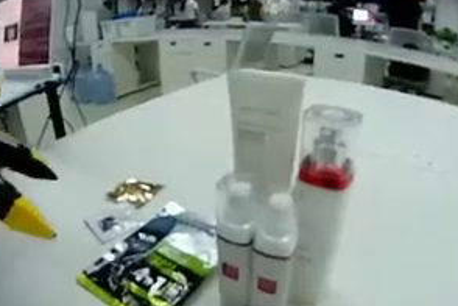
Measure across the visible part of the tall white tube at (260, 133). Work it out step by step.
Actual size: about 4.9 cm
Opposite edges: (232, 133), (298, 133)
Size in pixels = 298 - 232 = 66 px
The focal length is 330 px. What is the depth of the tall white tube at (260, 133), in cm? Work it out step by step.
Distance = focal length * actual size / size in pixels = 330 * 4.9 / 66 = 24.5 cm
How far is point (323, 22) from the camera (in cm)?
350.3
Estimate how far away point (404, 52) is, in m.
2.393
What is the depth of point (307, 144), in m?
0.221
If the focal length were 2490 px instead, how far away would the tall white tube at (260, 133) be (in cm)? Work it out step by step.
Distance = focal length * actual size / size in pixels = 2490 * 4.9 / 66 = 184.9 cm
